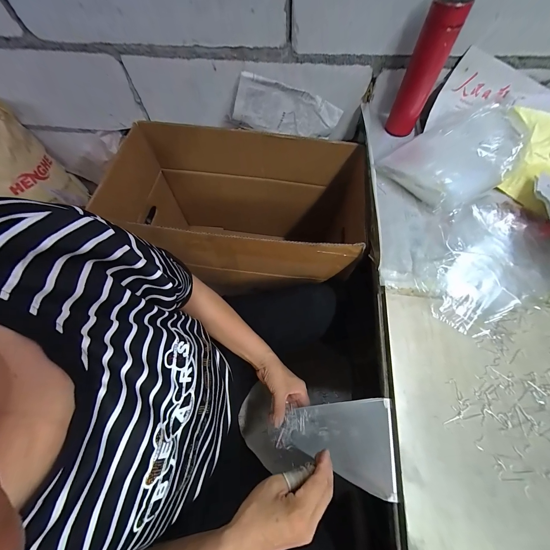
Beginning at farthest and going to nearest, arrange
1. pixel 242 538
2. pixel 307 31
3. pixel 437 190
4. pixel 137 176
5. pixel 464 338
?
1. pixel 137 176
2. pixel 307 31
3. pixel 437 190
4. pixel 464 338
5. pixel 242 538

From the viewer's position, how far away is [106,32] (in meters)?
0.556

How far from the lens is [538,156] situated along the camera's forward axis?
0.534 m

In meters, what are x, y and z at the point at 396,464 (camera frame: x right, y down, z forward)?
(0.163, 0.255, 0.322)

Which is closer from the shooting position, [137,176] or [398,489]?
[398,489]

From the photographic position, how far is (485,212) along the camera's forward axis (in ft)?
1.525

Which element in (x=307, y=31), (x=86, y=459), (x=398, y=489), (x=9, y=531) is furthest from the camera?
(x=307, y=31)

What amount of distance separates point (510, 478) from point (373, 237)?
0.403 m

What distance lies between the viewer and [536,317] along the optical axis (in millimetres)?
403

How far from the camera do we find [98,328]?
0.207m

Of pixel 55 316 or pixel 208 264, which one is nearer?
pixel 55 316

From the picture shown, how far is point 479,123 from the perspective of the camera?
0.528 metres

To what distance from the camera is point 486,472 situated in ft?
1.023

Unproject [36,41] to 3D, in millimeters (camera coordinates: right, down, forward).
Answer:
(-535, -523, 537)

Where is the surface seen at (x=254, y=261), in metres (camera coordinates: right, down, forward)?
(-0.048, -0.031, 0.576)

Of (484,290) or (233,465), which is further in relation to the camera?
(233,465)

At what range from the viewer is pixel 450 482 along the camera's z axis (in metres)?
0.306

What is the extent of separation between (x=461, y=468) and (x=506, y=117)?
0.674m

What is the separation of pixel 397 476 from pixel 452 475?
69mm

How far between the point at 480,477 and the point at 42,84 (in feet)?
4.083

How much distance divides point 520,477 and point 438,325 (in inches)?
7.99

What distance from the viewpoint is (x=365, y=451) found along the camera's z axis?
351 mm

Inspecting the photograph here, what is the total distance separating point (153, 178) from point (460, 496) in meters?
0.982
